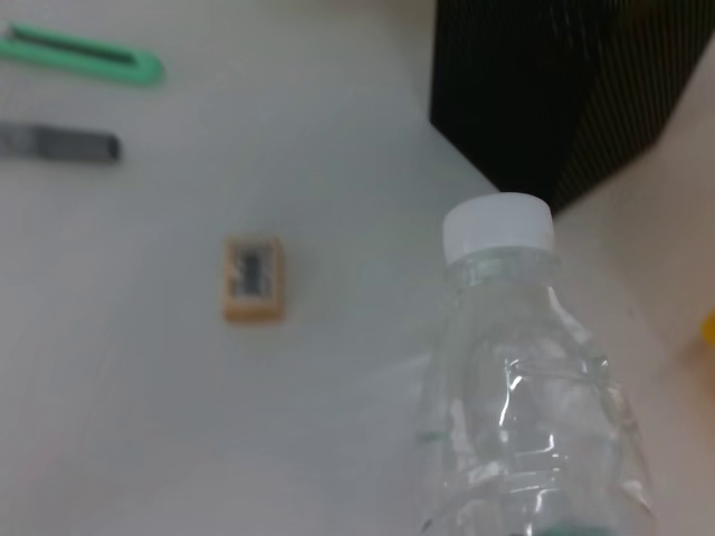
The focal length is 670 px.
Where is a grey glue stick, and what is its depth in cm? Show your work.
Position in the image: (56, 144)
Endpoints: (59, 161), (61, 128)
Apparent span = √((61 - 59)² + (161 - 128)²) = 33 px
Real span ≈ 1.5 cm
Distance from the camera = focal length · real span / apparent span = 670 · 1.5 / 33 = 30.5 cm
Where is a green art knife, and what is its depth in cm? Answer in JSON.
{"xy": [84, 57], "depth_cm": 32.2}
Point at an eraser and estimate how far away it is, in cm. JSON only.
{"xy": [254, 278], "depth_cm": 26.0}
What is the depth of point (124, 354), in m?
0.265
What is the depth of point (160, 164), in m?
0.303
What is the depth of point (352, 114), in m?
0.310
